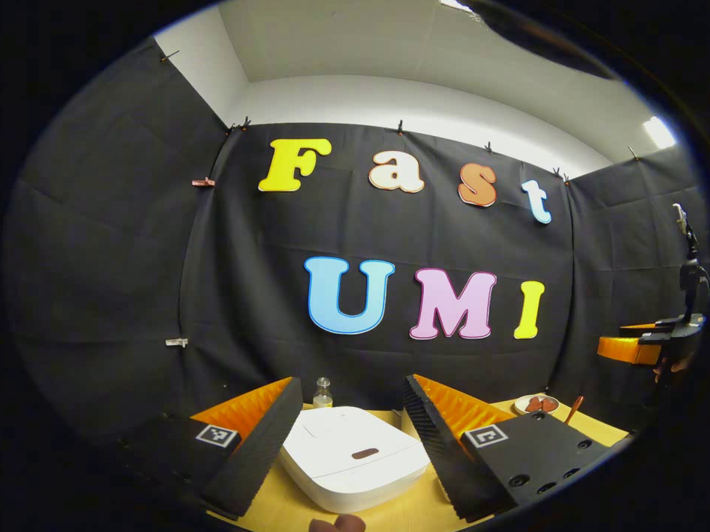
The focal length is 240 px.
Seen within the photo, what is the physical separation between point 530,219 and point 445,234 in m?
0.49

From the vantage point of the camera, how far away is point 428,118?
1.03 meters

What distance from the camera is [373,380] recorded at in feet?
2.70

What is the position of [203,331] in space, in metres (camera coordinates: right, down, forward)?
(-0.613, 0.302, 0.796)

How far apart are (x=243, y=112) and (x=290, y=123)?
1.206 feet

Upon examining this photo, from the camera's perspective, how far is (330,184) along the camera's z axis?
926mm

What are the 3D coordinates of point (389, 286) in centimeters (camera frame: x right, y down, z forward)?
(12.8, 8.5, 87.9)

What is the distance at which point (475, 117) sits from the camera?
3.520ft

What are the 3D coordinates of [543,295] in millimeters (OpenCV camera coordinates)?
(890, 151, 860)

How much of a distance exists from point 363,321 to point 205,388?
30.24 inches

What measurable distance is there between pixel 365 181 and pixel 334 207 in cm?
18.7

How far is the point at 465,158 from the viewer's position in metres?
0.96

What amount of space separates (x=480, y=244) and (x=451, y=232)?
0.453ft

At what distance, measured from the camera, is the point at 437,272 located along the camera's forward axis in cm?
88.5

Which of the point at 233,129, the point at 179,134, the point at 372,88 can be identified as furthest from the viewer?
the point at 372,88

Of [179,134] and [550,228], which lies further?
[550,228]

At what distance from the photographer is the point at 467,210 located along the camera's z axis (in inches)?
36.40

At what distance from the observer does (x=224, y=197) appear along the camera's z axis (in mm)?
887

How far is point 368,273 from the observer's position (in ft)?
2.89

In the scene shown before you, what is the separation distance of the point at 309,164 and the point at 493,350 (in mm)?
1207

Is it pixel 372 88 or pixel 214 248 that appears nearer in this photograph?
pixel 214 248

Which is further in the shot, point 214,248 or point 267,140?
point 267,140

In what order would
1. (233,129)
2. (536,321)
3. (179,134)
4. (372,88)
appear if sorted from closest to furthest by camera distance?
(179,134)
(536,321)
(233,129)
(372,88)
